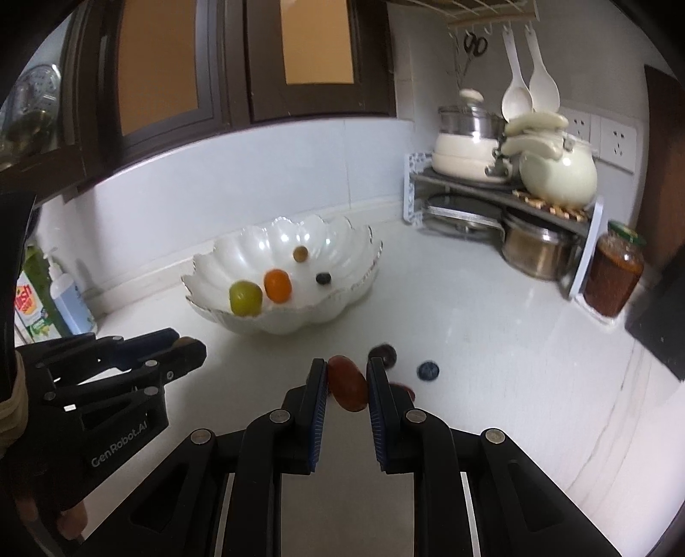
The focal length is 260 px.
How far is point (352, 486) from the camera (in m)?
0.168
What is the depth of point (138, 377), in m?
0.089
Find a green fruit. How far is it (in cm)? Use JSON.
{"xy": [243, 292], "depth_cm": 31.4}
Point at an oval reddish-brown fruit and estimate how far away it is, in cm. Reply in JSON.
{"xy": [346, 379], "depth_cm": 11.2}
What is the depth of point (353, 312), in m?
0.347
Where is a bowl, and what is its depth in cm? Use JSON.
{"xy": [341, 250], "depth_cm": 42.3}
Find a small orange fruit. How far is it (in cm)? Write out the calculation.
Position in the image: (277, 281)
Endpoints: (264, 288), (291, 284)
Size in pixels = sqrt((291 - 264)^2 + (288 - 284)^2) = 27 px
True size ≈ 3.6 cm
Distance = focal length * true size / size in pixels = 260 * 3.6 / 27 = 34.7 cm
